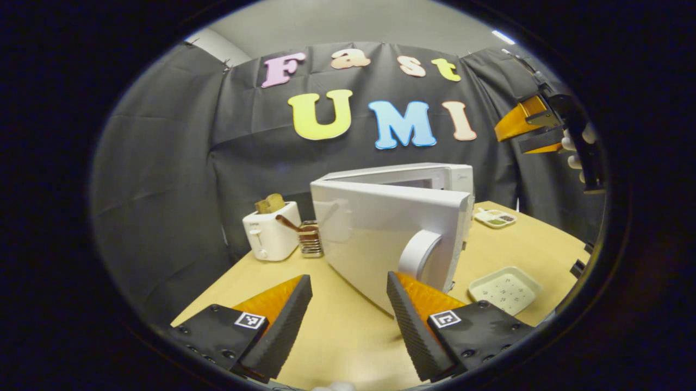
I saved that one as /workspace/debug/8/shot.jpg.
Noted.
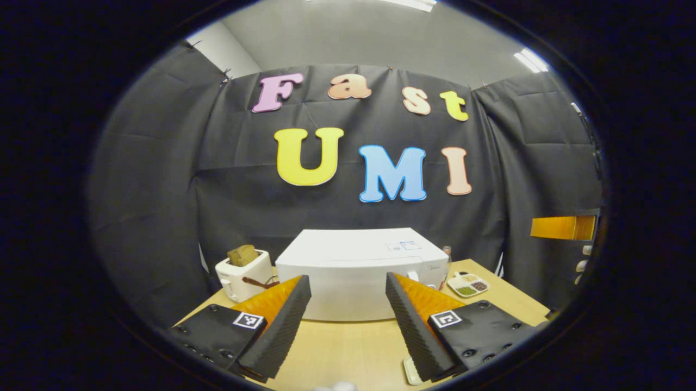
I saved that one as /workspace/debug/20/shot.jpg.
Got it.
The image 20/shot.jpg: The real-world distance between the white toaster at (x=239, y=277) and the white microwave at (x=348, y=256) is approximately 14.2in.
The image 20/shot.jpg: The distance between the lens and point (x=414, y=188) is 34.0in.
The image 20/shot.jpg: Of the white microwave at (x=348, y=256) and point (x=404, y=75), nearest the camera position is the white microwave at (x=348, y=256).
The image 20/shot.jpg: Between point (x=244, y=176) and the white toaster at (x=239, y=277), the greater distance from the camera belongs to point (x=244, y=176).
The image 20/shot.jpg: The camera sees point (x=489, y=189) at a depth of 33.4in.
